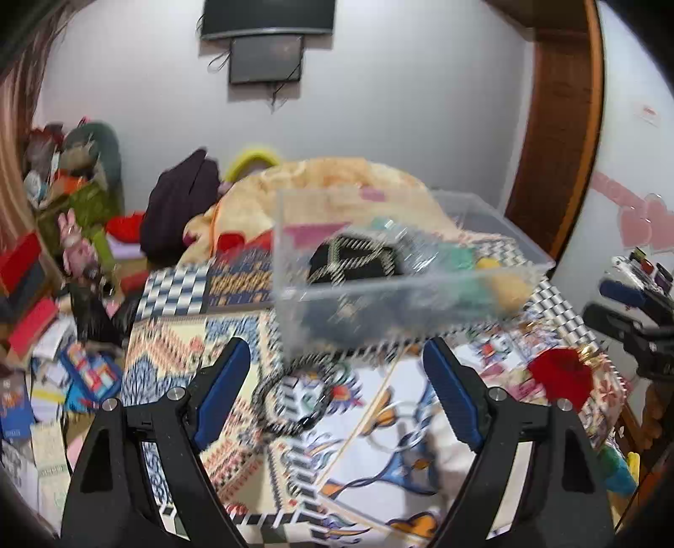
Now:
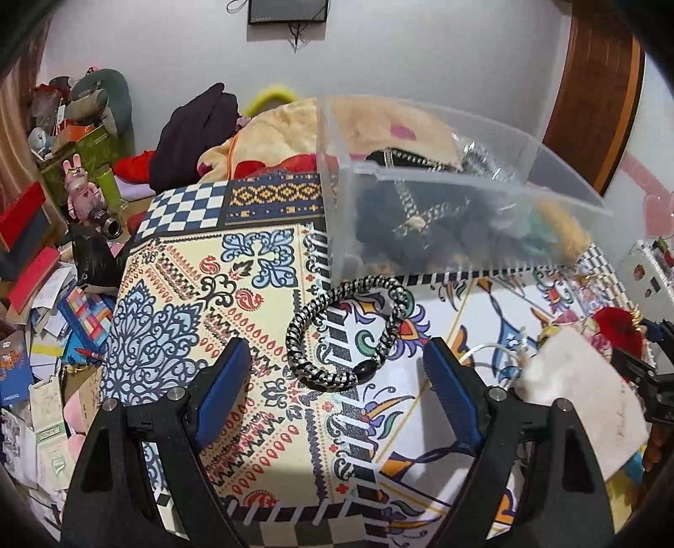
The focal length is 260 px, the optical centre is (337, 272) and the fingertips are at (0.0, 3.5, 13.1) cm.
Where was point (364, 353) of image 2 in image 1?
[307, 410]
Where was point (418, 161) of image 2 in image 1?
[362, 247]
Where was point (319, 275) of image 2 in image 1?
[276, 353]
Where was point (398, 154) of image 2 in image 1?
[344, 242]
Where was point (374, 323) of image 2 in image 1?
[317, 387]
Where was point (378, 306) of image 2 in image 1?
[321, 374]
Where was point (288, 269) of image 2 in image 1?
[254, 349]
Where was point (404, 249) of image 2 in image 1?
[339, 332]
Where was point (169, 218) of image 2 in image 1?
[162, 301]
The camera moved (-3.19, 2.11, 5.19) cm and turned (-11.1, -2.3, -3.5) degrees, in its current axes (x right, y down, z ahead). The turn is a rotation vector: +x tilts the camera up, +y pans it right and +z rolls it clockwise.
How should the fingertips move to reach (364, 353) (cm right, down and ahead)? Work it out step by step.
Same point in image 1: (307, 410)
Lens distortion: too large to triangulate
Estimated depth ≈ 12.7 cm
Right of the camera ≈ 1.4 cm
Down from the camera ≈ 4.1 cm
Offset = (right, down, depth) − fingertips = (1.4, 4.1, 12.7) − (0.0, 3.5, 13.1) = (1.4, 0.6, -0.4) cm
Between the fingers? yes
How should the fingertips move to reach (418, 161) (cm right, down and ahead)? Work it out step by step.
Same point in image 1: (362, 247)
Lens distortion: too large to triangulate
Estimated depth ≈ 20.7 cm
Right of the camera ≈ 7.2 cm
Down from the camera ≈ -9.8 cm
Offset = (right, down, depth) − fingertips = (7.2, -9.8, 20.7) − (0.0, 3.5, 13.1) = (7.2, -13.3, 7.6) cm
Between the fingers? no
